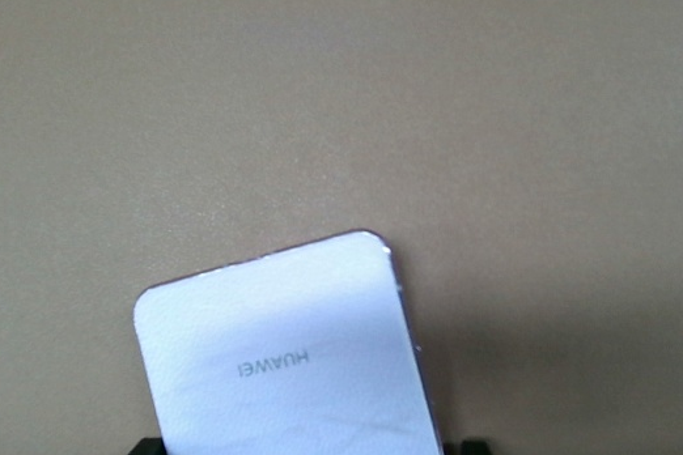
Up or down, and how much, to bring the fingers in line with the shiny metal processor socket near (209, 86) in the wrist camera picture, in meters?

I'd need a view that shows the shiny metal processor socket, and this one doesn't.

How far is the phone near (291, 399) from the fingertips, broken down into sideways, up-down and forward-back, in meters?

0.006 m left, then 0.028 m up, then 0.024 m back

